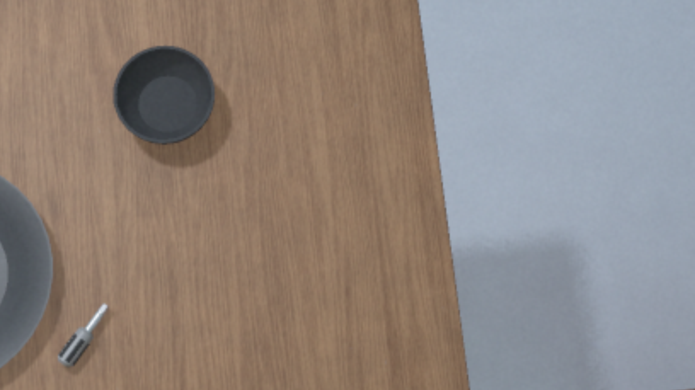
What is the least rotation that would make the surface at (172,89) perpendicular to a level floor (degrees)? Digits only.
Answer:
90
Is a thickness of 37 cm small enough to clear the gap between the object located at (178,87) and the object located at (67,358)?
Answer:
No
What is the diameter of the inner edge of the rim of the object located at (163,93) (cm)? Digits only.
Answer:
10
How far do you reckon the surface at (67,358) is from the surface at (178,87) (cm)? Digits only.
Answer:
32
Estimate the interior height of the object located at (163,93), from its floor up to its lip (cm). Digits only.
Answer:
3
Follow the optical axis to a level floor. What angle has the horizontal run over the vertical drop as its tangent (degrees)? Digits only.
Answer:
14
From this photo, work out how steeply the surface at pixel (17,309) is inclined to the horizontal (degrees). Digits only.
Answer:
21
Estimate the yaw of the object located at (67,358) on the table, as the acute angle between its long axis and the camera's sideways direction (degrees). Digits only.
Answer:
56
